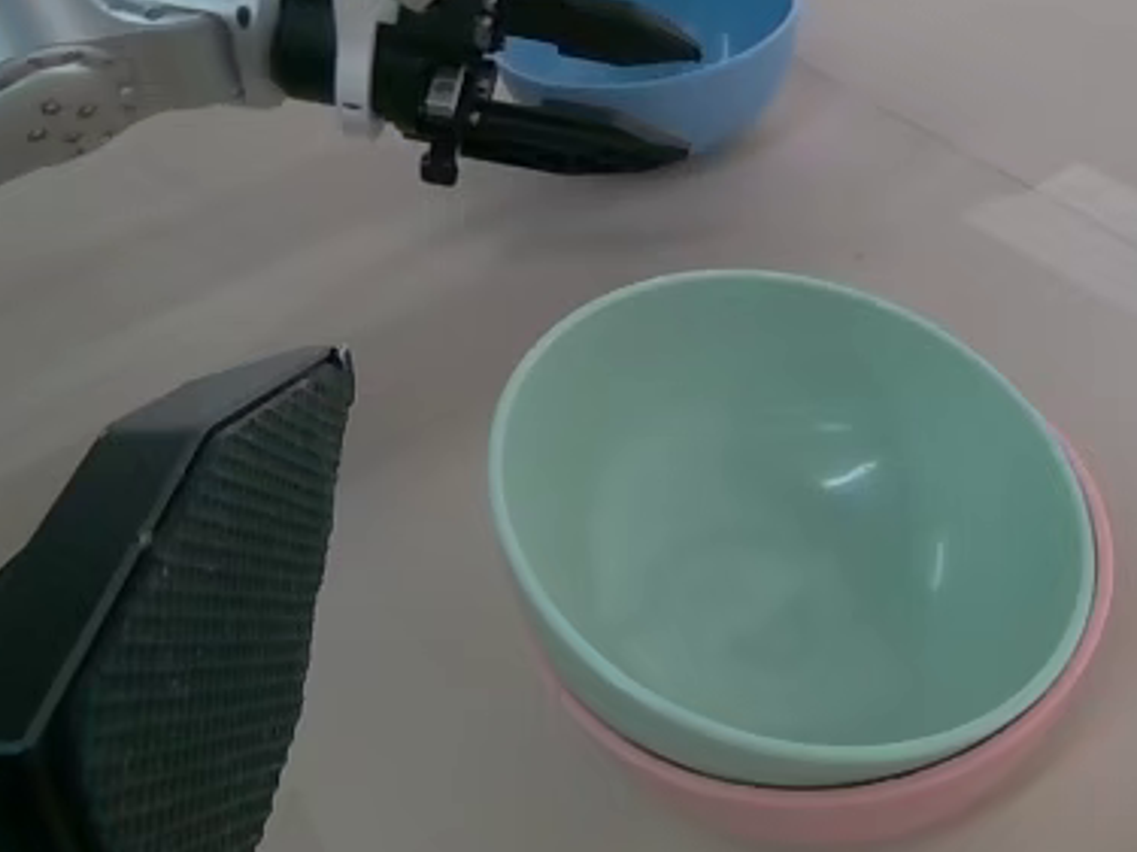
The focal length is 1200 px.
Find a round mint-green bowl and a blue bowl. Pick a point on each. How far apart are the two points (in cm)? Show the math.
Round mint-green bowl: pixel (795, 538), depth ≈ 30.6 cm
Blue bowl: pixel (729, 1), depth ≈ 53.6 cm
Offset across the image ≈ 18.5 cm
Depth offset = 53.6 − 30.6 = 23.0 cm
Total distance = √(offset across the image² + depth offset²) = √(18.5² + 23.0²) = 29.5 cm
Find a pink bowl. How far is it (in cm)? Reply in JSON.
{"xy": [889, 811], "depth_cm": 23.9}
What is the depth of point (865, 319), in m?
0.31
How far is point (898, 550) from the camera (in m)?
0.30
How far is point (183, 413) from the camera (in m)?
0.08
